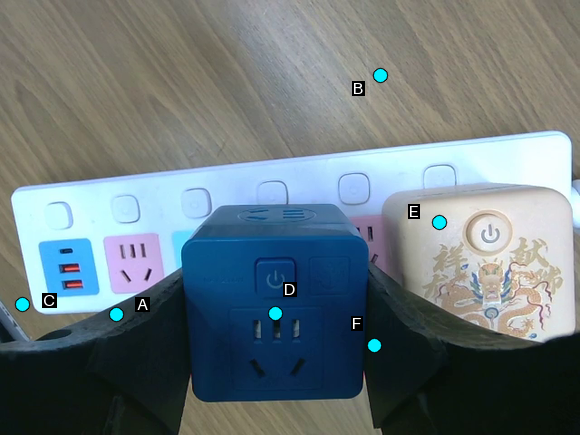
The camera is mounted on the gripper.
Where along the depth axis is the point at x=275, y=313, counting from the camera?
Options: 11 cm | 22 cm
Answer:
11 cm
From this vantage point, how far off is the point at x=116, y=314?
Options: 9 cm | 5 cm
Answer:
9 cm
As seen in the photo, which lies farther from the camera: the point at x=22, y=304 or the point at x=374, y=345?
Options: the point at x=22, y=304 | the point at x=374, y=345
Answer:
the point at x=22, y=304
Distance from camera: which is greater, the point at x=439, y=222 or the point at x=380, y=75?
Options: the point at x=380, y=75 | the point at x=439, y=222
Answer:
the point at x=380, y=75
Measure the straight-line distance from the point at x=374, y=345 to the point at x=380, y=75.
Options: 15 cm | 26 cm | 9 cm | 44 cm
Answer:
15 cm
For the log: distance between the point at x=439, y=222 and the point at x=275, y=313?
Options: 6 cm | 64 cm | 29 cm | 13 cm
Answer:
6 cm
